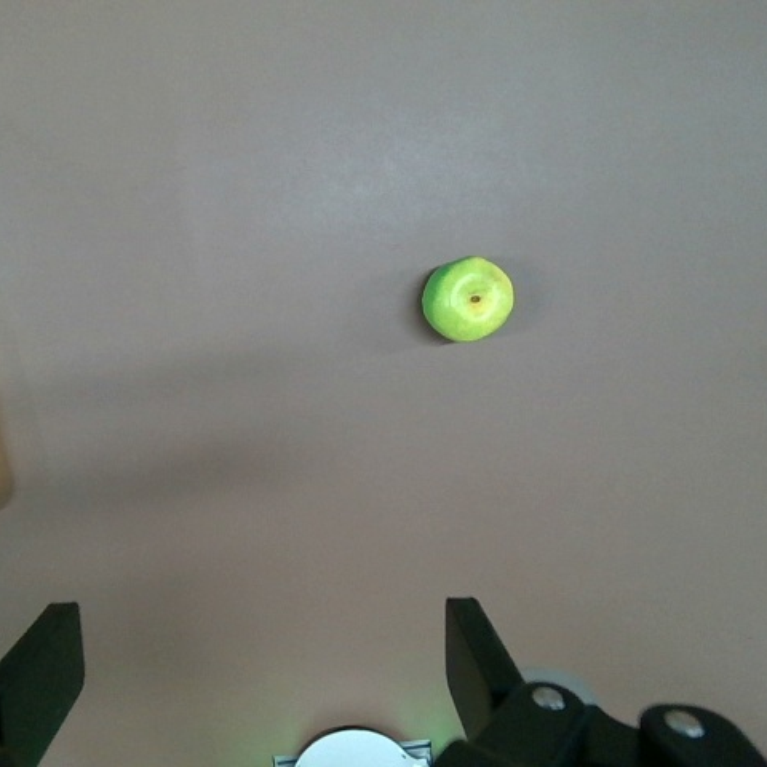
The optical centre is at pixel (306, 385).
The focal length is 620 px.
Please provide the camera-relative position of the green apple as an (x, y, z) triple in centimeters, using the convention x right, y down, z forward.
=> [14.5, -8.2, 55.6]
